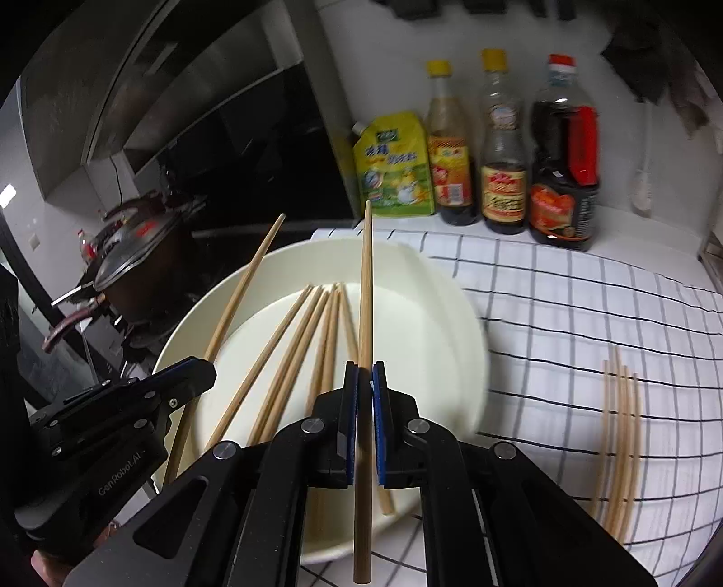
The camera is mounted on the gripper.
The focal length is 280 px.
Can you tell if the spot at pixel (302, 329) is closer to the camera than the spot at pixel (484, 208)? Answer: Yes.
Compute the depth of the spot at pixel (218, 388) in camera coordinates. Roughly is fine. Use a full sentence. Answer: Seen from the camera, the spot at pixel (218, 388) lies at a depth of 0.25m.
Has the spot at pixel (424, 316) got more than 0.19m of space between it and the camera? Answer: Yes.
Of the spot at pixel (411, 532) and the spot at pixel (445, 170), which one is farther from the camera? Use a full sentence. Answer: Of the two, the spot at pixel (445, 170) and the spot at pixel (411, 532), the farther is the spot at pixel (445, 170).
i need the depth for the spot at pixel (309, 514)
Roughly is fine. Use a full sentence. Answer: The z-distance from the camera to the spot at pixel (309, 514) is 0.15m.
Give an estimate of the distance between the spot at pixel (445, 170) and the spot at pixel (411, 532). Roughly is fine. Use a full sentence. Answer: The distance separating the spot at pixel (445, 170) and the spot at pixel (411, 532) is roughly 0.39m.
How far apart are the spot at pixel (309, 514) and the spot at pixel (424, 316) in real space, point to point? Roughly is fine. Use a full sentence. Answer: The distance of the spot at pixel (309, 514) from the spot at pixel (424, 316) is about 0.19m.
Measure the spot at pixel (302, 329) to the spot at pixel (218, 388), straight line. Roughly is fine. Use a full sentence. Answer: The vector from the spot at pixel (302, 329) to the spot at pixel (218, 388) has a length of 0.11m.
